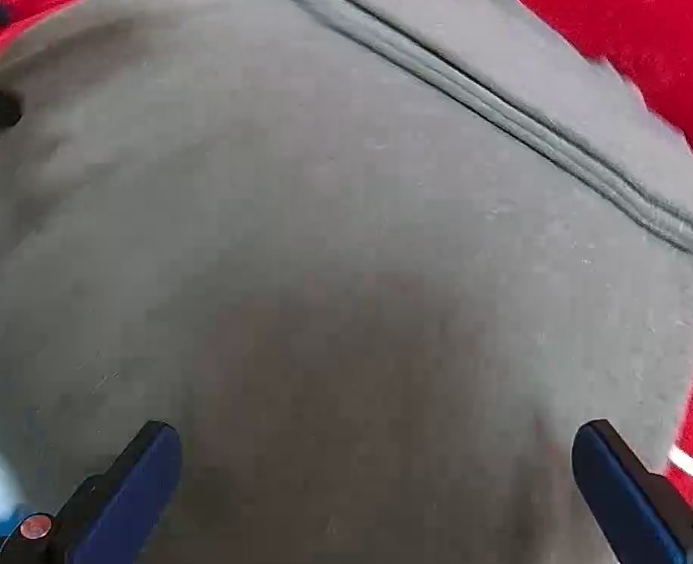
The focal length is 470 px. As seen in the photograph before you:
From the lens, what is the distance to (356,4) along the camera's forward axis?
0.835 feet

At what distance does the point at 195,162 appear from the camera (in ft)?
0.561

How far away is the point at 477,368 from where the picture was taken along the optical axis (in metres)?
0.148

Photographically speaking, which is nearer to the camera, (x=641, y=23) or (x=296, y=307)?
(x=296, y=307)

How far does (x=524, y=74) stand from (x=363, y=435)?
24.4 centimetres

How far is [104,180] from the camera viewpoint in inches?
6.39

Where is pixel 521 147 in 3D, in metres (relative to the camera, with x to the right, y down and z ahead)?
(0.088, -0.069, 0.220)

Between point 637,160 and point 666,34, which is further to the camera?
point 666,34

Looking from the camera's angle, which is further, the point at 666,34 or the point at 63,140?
the point at 666,34

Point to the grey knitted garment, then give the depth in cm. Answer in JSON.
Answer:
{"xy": [313, 230], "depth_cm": 16.4}

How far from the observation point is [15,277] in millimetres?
139

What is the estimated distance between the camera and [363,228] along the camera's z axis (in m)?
0.169

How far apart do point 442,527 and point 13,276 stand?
16.6 centimetres

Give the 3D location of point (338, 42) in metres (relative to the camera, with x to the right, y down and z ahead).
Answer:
(-0.006, -0.133, 0.238)

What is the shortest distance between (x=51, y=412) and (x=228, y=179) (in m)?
0.103

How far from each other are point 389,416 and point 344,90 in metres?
0.154

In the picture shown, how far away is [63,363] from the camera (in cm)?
12.8

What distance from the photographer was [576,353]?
0.521 feet
